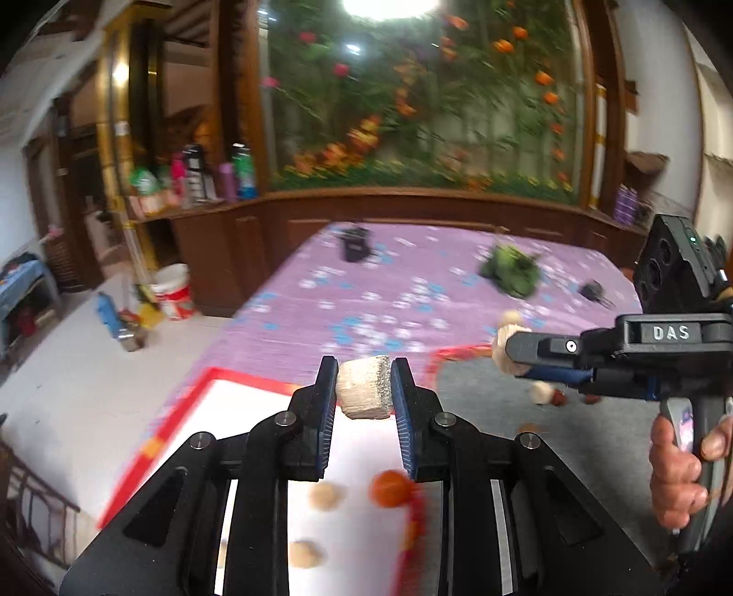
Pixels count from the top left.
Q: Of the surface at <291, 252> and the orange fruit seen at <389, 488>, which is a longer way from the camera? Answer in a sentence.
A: The surface at <291, 252> lies farther out.
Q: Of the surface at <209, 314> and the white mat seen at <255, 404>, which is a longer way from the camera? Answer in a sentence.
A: The surface at <209, 314> lies farther out.
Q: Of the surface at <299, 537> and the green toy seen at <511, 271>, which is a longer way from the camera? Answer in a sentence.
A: The green toy seen at <511, 271> lies farther out.
